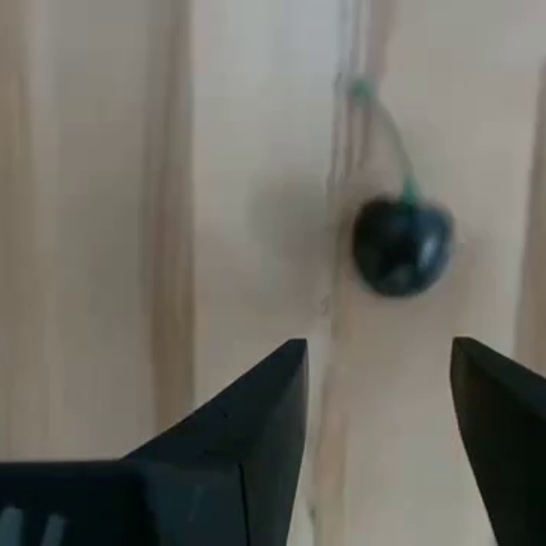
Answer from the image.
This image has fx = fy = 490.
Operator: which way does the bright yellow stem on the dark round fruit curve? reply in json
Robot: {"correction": "the stem is green, not bright yellow", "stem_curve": "it curves up and to the left from the fruit"}
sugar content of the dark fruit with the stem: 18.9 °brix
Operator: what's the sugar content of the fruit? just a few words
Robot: 18.9 °brix
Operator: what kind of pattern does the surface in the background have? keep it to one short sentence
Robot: it has a wood grain pattern with streaks running up and down.
Operator: What is the fingertip distance to the cherry located at (402, 246)? Answer in a sentence.
Robot: The gap from the gripper tips to the cherry located at (402, 246) is around 26 millimeters.
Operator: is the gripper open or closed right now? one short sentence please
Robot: the gripper is open.
